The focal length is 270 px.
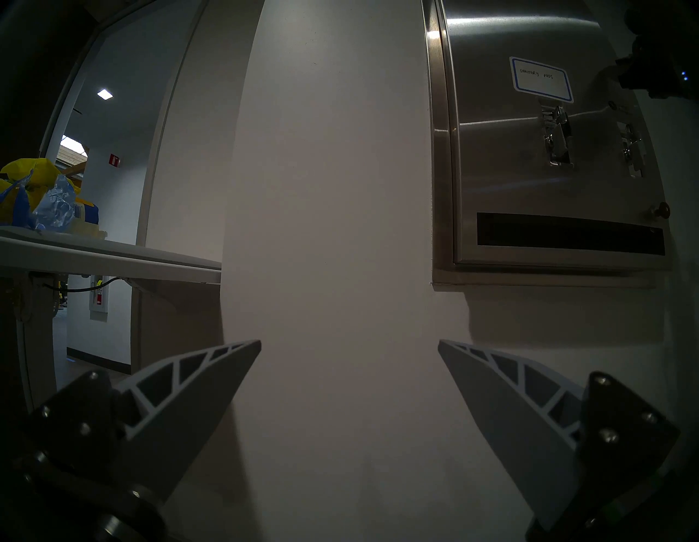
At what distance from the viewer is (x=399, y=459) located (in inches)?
12.26

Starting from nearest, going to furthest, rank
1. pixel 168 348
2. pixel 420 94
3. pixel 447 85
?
pixel 447 85 → pixel 420 94 → pixel 168 348

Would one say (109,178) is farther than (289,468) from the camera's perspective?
Yes

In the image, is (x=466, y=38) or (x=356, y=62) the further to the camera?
(x=356, y=62)

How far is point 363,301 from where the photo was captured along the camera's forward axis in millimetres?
332

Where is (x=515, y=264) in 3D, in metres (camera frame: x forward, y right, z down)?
(0.270, 0.179, -0.009)

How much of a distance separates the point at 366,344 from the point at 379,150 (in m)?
0.25

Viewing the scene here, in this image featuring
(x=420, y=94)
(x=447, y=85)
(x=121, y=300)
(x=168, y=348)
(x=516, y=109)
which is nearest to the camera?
(x=516, y=109)

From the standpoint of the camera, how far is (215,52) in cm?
70.9

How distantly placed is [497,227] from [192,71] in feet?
3.23

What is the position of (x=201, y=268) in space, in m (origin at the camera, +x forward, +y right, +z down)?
(0.330, -0.190, -0.005)

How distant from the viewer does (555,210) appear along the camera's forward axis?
267 millimetres

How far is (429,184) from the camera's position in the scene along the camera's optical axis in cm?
33.1

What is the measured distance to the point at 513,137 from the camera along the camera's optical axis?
0.28 m

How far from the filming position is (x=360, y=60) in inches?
14.00

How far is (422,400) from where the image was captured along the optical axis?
0.32 m

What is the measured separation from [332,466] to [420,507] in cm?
13.0

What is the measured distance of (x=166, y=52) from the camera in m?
1.66

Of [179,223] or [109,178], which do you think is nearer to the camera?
[179,223]

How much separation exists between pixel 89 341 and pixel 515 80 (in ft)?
12.94

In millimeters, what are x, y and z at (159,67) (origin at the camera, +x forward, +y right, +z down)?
(1792, -1596, -1729)

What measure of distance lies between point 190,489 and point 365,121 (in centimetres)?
62.8

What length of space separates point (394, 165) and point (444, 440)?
0.35 metres
